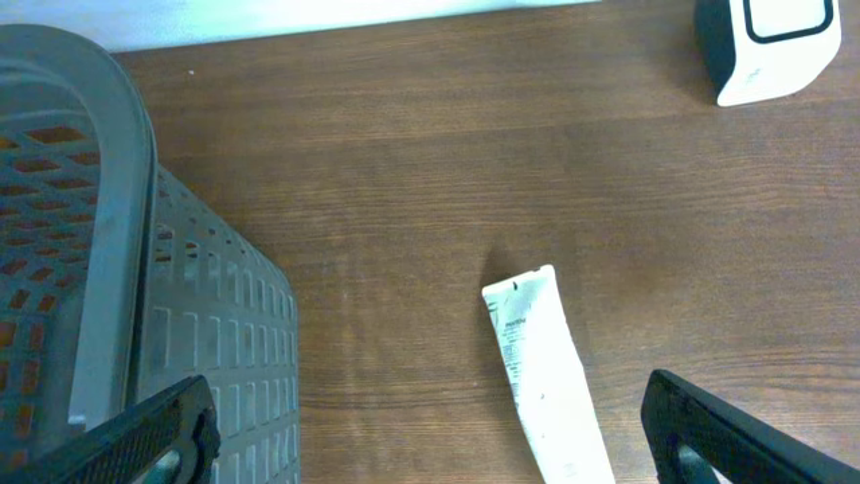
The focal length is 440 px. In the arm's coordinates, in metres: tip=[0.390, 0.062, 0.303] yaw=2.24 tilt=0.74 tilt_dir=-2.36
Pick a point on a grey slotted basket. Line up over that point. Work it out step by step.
Grey slotted basket: at (122, 270)
Going straight down, the gripper lands at: (465, 377)
Offset right in the image ≈ -0.105 m
Offset up in the image ≈ 0.036 m
Image right, in the arm's axes = (cos(yaw), sin(yaw)) = (cos(2.24), sin(2.24)) = (-0.620, 0.784)
Image up, in the arm's axes = (-sin(yaw), cos(yaw)) = (-0.784, -0.620)
Move = offset right · image right + offset up · image up = -0.105 · (-0.620, 0.784) + 0.036 · (-0.784, -0.620) = (0.037, -0.105) m
Target = tip + move = (0.390, 0.062) + (0.037, -0.105) = (0.427, -0.043) m
Distance to move = √(0.037² + (-0.105)²) = 0.111 m
Lined up already (within 0.02 m)? 0.111 ≥ 0.02, so no
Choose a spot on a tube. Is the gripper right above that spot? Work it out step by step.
Tube: at (544, 383)
Going straight down, the gripper lands at: (465, 377)
Offset right in the image ≈ 0.065 m
Offset up in the image ≈ -0.004 m
Image right, in the arm's axes = (cos(yaw), sin(yaw)) = (cos(2.24), sin(2.24)) = (-0.620, 0.784)
Image up, in the arm's axes = (-sin(yaw), cos(yaw)) = (-0.784, -0.620)
Move = offset right · image right + offset up · image up = 0.065 · (-0.620, 0.784) + (-0.004) · (-0.784, -0.620) = (-0.037, 0.053) m
Target = tip + move = (0.390, 0.062) + (-0.037, 0.053) = (0.353, 0.115) m
Distance to move = √((-0.037)² + 0.053²) = 0.065 m
Lined up (within 0.02 m)? 0.065 ≥ 0.02, so no
